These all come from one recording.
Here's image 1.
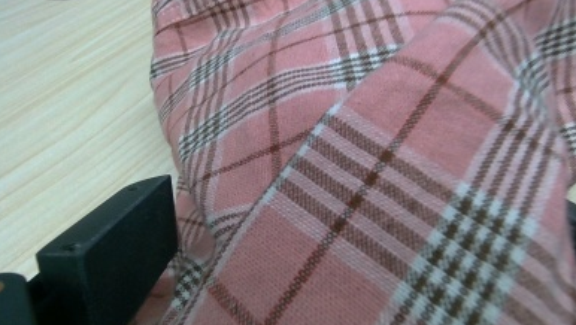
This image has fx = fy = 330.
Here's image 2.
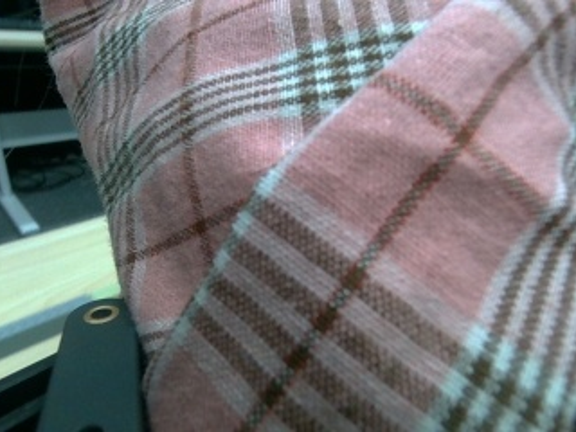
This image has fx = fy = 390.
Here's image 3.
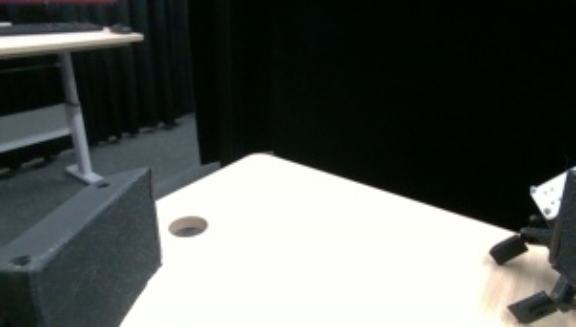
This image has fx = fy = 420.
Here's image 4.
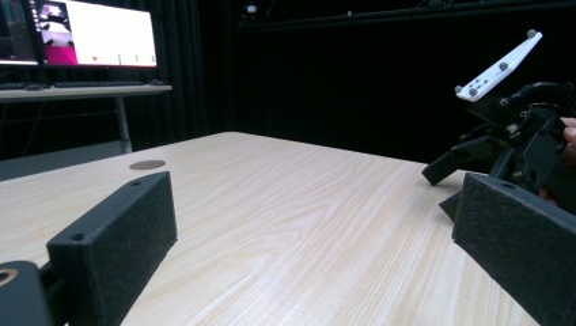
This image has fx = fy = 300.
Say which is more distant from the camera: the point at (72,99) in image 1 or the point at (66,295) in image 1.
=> The point at (72,99) in image 1
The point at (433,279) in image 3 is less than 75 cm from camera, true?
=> Yes
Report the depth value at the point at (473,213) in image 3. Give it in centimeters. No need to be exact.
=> About 137 cm
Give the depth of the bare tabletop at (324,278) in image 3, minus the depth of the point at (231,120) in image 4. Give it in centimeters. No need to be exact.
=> -122 cm
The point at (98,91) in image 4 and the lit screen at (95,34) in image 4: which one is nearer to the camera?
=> The point at (98,91) in image 4
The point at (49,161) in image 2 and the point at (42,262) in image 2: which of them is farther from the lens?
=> The point at (49,161) in image 2
